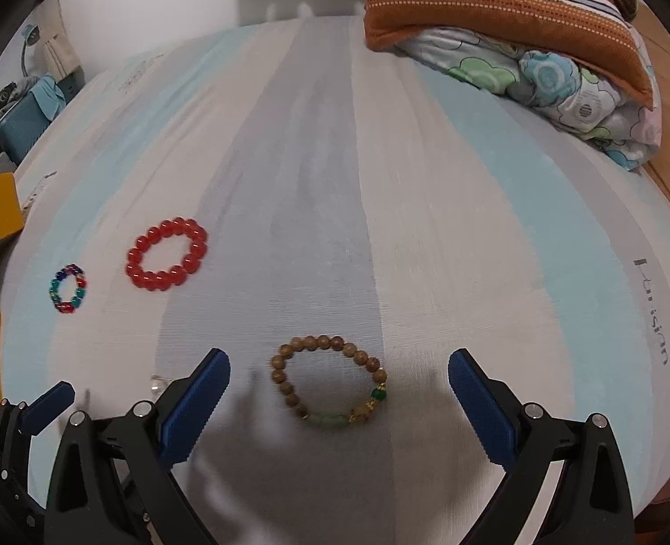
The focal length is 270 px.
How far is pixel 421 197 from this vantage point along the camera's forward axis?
0.743ft

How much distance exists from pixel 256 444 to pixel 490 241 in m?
0.229

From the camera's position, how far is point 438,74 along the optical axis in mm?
443

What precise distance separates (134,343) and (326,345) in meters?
0.143

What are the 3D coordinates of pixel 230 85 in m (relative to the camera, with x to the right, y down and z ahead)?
(-0.194, -0.343, 0.388)

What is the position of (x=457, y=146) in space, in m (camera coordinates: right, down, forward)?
(0.146, -0.152, 0.279)

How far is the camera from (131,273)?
18.2 cm

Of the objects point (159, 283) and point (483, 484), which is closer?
point (483, 484)

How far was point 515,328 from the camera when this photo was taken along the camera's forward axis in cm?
16.3

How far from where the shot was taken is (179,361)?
15.3 centimetres

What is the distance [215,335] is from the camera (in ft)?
0.534

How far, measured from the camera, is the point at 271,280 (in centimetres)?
18.4

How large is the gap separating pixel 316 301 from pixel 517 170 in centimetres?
28.4

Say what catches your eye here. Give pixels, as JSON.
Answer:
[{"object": "pearl string", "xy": [157, 384]}]

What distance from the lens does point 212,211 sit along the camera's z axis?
21.9 centimetres

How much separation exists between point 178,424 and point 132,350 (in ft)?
0.444

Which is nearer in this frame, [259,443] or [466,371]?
[466,371]

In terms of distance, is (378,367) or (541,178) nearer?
(378,367)
